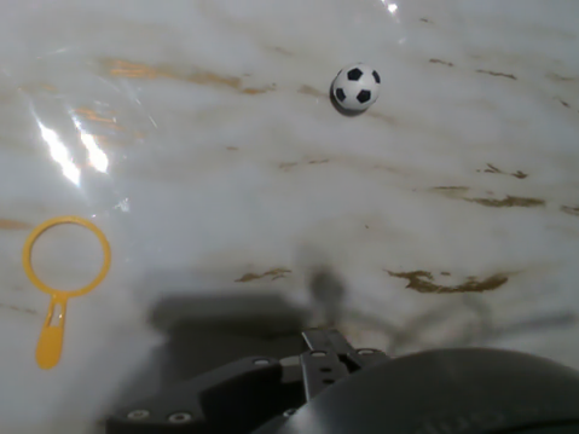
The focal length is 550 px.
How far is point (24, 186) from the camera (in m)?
0.39
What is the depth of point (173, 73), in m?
0.41
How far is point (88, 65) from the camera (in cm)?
40.1
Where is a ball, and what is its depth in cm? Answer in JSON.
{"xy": [357, 81], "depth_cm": 40.9}
